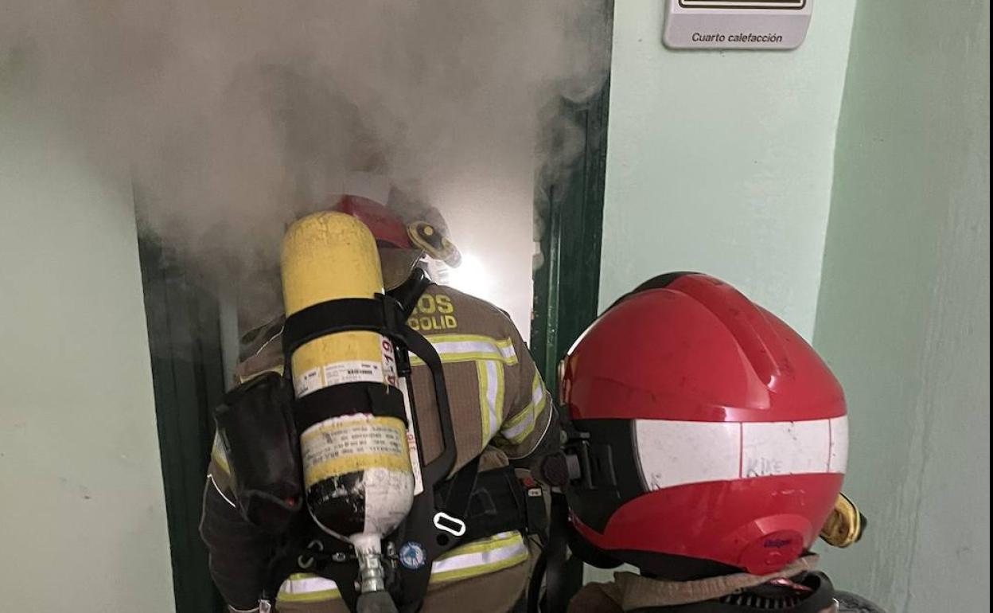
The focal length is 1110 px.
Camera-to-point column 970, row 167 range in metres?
1.90 metres
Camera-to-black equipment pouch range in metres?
1.65 metres
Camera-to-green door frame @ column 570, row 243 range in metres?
2.33 metres
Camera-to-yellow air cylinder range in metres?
1.62 metres
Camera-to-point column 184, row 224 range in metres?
2.22 metres
